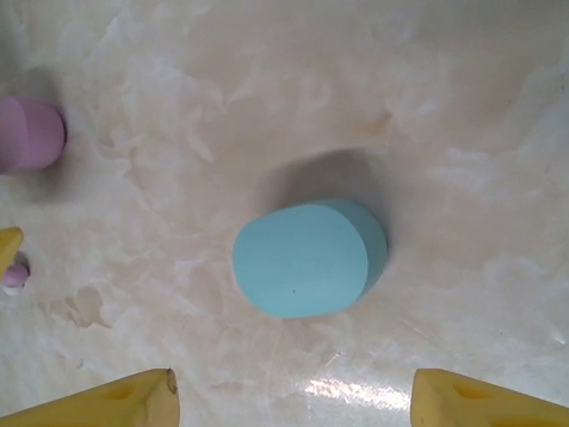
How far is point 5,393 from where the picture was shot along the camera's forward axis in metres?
0.380

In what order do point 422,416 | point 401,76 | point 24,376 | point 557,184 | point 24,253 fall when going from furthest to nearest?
point 24,376 > point 24,253 > point 401,76 > point 557,184 > point 422,416

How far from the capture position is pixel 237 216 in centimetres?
21.4

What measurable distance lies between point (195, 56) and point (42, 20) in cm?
11.9

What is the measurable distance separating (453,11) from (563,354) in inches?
4.60

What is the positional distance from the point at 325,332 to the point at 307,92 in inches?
3.91

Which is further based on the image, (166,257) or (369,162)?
(166,257)

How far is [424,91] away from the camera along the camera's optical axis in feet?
0.522

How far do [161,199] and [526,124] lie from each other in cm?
16.9

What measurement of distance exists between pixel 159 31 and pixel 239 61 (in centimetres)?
5.0

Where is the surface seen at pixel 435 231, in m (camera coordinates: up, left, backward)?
(-0.007, -0.054, -0.165)

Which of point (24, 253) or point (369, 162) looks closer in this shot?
point (369, 162)

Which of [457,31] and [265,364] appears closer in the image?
[457,31]

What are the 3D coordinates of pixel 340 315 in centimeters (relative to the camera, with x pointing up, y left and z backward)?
(-4.2, -2.3, -19.3)

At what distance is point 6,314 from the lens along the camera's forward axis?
0.354m

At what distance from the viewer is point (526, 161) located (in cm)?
14.6

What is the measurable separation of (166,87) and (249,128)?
5.2cm

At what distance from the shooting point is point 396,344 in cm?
18.2

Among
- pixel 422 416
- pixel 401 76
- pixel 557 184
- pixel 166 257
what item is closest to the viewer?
pixel 422 416

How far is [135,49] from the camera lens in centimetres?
23.0

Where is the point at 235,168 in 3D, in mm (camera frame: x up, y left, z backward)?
(20, 22, -210)

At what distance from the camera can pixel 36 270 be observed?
0.319m

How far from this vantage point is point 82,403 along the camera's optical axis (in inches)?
2.96
